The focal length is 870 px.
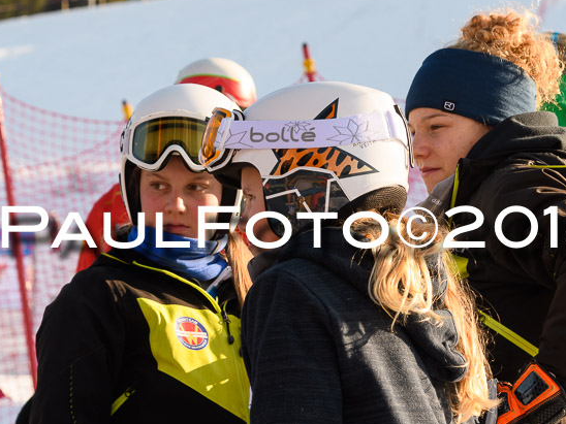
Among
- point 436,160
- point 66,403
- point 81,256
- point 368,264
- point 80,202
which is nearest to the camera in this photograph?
point 368,264

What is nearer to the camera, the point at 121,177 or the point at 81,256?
the point at 121,177

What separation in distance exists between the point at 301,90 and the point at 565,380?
1.04 metres

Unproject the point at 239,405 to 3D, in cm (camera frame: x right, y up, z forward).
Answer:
(-12, -54, 244)

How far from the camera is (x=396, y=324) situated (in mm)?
1905

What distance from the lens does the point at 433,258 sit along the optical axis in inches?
79.3

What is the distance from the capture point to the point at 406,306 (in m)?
1.86

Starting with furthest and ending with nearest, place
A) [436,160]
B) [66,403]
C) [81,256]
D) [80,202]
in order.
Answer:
[80,202] → [81,256] → [436,160] → [66,403]

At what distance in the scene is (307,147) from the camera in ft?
6.74

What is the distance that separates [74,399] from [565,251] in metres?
1.36

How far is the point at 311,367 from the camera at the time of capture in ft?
5.82

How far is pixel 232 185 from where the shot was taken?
7.91 ft

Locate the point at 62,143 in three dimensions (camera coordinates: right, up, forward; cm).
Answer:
(-521, 161, 2072)

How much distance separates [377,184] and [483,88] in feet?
2.99

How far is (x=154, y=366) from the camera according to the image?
7.84ft

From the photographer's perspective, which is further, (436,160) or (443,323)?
(436,160)

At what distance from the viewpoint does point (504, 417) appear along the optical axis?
92.2 inches

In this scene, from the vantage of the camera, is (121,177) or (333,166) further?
(121,177)

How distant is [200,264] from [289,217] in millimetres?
722

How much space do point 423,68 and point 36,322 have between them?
7.28m

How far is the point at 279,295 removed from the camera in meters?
1.82

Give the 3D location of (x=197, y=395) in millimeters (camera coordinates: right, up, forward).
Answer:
(-234, -504, 2395)

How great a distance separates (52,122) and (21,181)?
5903 millimetres
